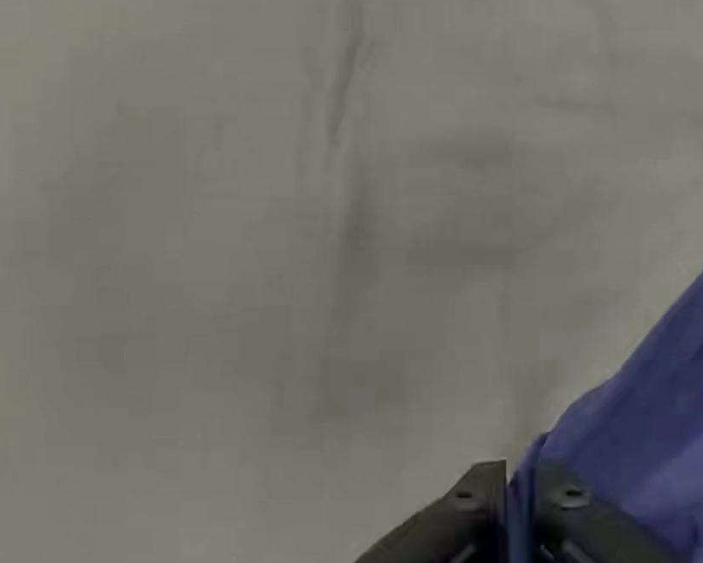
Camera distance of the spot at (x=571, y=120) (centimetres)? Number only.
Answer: 17.0
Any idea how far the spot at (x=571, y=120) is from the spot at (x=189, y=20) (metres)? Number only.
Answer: 0.226
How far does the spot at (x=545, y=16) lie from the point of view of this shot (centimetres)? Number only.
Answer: 18.7
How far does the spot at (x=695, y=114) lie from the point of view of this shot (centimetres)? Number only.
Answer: 15.9
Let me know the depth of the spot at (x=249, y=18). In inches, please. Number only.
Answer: 9.7
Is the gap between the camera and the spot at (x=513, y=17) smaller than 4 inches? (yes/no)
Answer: No
